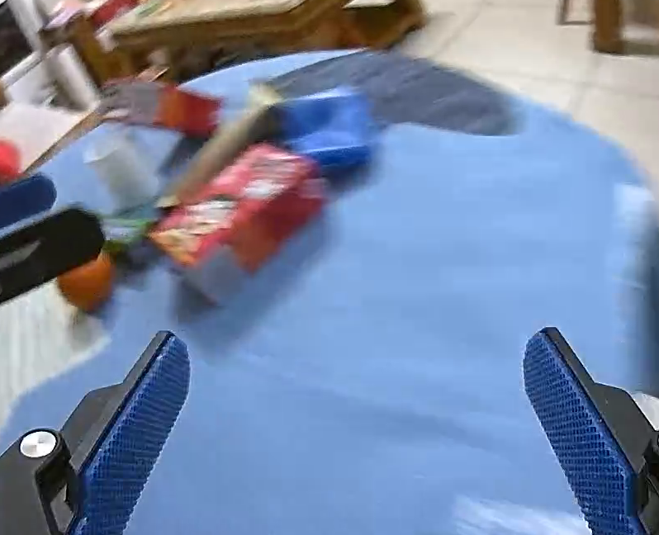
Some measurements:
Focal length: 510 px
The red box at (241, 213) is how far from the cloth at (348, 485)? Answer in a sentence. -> A string stretched from the cloth at (348, 485) to the red box at (241, 213) would measure 15.3 centimeters.
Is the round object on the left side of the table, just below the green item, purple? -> No, that round object is orange.
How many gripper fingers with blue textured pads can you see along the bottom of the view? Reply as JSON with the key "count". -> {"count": 2}
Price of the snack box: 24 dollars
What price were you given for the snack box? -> 24 dollars
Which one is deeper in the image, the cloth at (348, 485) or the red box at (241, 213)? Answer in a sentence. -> Between the red box at (241, 213) and the cloth at (348, 485), the object deeper in the scene is the red box.
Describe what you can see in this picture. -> A blurry view of a table with a blue covering, with a red box, a blue item, a white cylindrical object and other things grouped at the left, and gripper fingers at the edges.
